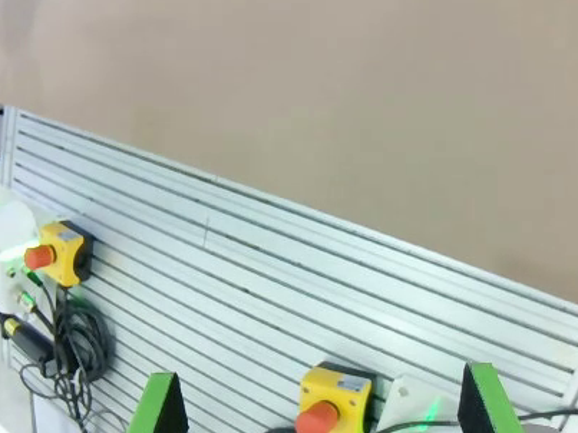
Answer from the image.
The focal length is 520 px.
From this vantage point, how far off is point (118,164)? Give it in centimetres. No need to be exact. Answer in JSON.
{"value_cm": 74}
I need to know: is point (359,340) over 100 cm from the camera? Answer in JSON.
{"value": false}
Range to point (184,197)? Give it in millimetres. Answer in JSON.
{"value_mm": 687}
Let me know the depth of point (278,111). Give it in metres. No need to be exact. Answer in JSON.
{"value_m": 0.44}
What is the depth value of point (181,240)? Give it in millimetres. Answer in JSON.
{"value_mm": 699}
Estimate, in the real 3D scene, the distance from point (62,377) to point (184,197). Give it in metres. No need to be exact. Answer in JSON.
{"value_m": 0.43}
